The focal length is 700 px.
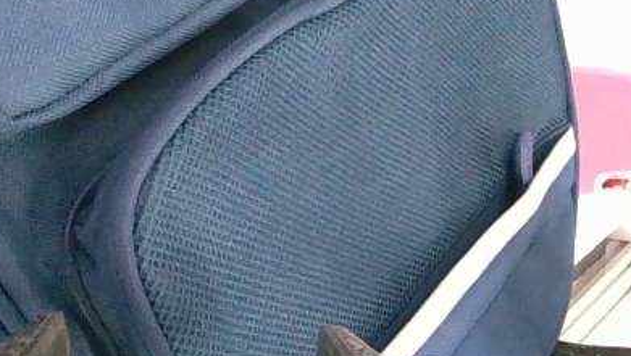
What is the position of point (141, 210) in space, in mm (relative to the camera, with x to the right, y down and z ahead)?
(-39, 7, 151)

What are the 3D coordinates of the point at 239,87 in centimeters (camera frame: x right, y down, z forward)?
(-1.9, -2.2, 17.4)

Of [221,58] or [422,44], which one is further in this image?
[422,44]

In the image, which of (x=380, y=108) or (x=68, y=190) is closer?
(x=68, y=190)

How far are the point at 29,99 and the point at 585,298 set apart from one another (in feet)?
2.206

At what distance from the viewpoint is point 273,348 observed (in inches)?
7.11

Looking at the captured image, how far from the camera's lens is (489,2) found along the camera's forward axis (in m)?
0.263

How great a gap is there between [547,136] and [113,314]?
0.672 ft

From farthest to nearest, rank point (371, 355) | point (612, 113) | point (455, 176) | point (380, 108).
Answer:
1. point (612, 113)
2. point (455, 176)
3. point (380, 108)
4. point (371, 355)

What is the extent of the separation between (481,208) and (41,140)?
0.542 ft

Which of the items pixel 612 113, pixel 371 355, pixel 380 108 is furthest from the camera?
pixel 612 113

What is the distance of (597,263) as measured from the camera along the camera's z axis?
0.749 m

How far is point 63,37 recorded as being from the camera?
0.148 metres

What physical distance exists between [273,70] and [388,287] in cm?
7.9

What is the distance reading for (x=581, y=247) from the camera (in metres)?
0.707

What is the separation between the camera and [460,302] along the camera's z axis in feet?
0.807

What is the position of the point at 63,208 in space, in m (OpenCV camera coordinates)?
(-0.059, 0.007, 0.155)

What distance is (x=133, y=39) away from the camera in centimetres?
15.9

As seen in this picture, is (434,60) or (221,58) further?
(434,60)

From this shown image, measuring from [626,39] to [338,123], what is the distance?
0.597m

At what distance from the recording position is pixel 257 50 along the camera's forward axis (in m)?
0.178

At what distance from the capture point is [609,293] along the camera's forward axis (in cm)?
75.7

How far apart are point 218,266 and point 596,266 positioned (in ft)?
2.157
